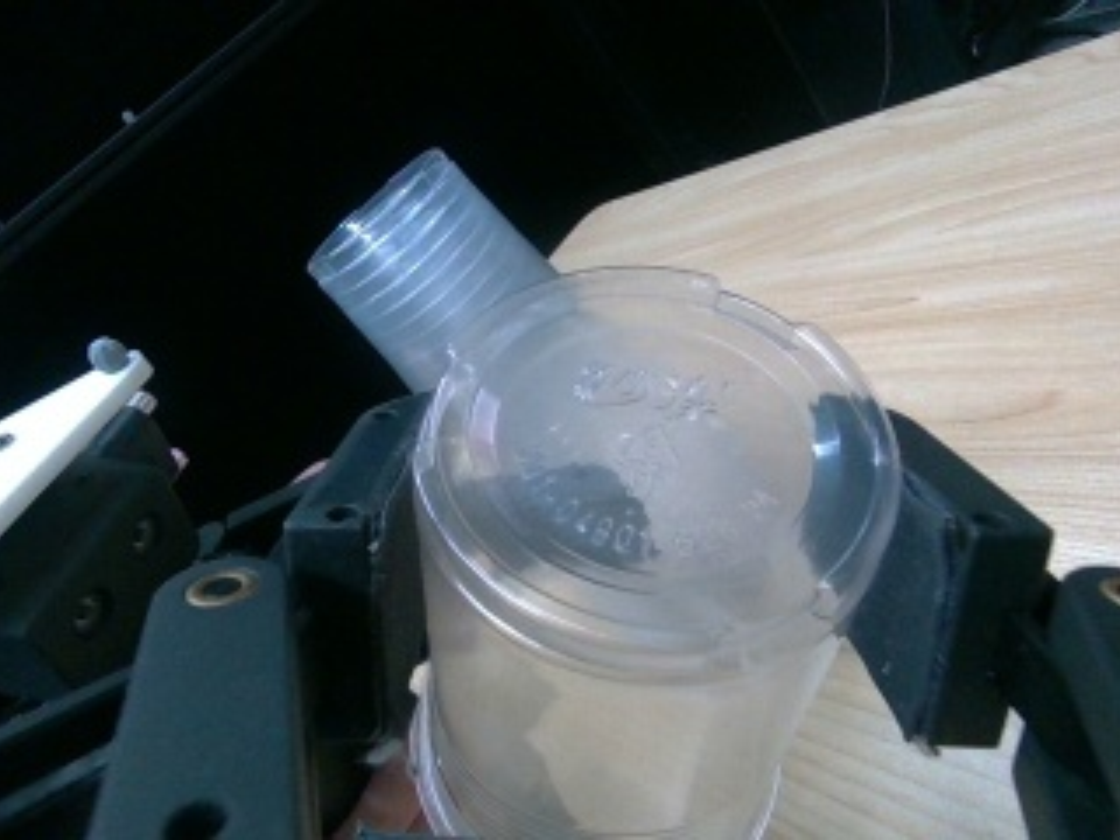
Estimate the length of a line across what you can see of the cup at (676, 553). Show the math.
Actual span ~ 5.0 cm
Opposite edges: (420, 551), (879, 556)
Span in pixels = sqrt((879 - 420)**2 + (556 - 551)**2) = 459 px
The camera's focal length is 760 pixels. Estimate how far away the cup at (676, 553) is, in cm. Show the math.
Depth = focal length * actual span / span in pixels = 760 * 5.0 / 459 = 8.3 cm
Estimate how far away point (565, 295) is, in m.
0.113
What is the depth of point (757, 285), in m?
0.432
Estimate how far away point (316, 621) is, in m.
0.078
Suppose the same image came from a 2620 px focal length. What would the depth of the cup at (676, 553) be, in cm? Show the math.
Depth = focal length * actual span / span in pixels = 2620 * 5.0 / 459 = 28.5 cm
